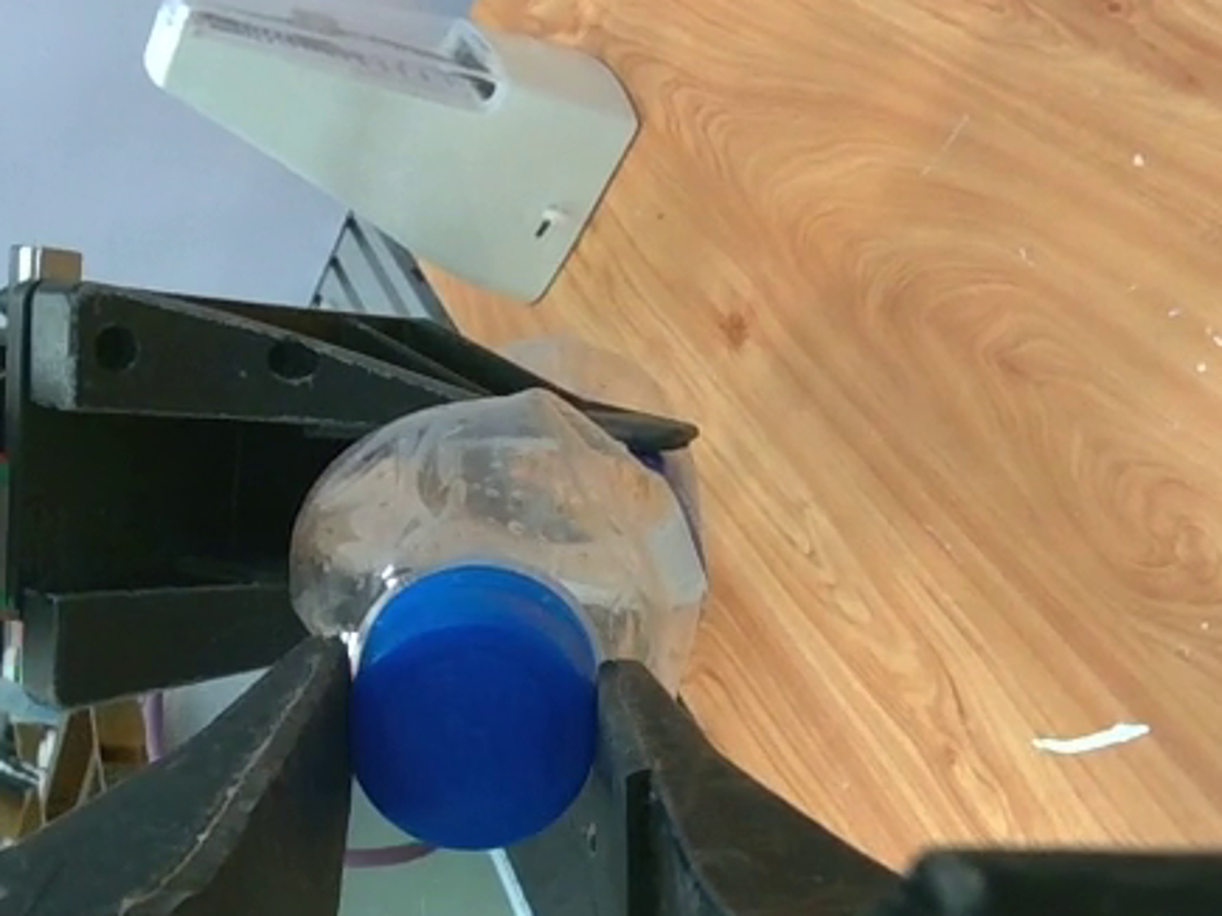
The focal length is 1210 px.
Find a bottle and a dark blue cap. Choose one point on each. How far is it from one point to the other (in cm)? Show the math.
Bottle: at (521, 487), depth ≈ 18.2 cm
Dark blue cap: at (478, 658), depth ≈ 13.3 cm
Difference in the image plane ≈ 2.1 cm
Depth difference = 18.2 - 13.3 = 4.9 cm
Total distance = √(difference in the image plane² + depth difference²) = √(2.1² + 4.9²) = 5.3 cm
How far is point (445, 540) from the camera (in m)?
0.180
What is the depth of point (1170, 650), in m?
0.307
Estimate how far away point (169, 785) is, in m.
0.098
